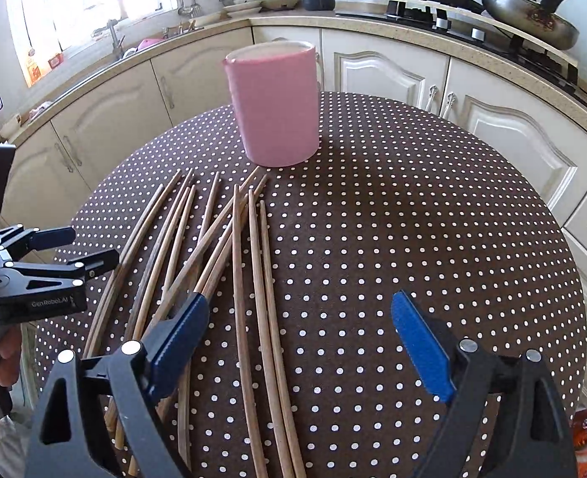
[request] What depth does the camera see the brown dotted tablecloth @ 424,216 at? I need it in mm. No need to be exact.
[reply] Approx. 190 mm.
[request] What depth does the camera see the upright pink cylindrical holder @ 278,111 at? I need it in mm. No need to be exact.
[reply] Approx. 201 mm.
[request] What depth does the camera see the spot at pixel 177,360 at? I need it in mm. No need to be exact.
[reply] Approx. 76 mm.
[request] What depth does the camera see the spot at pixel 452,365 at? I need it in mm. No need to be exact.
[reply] Approx. 63 mm.
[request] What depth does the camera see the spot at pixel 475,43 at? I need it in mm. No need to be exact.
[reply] Approx. 352 mm.
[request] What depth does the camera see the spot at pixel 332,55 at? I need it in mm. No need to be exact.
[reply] Approx. 656 mm.
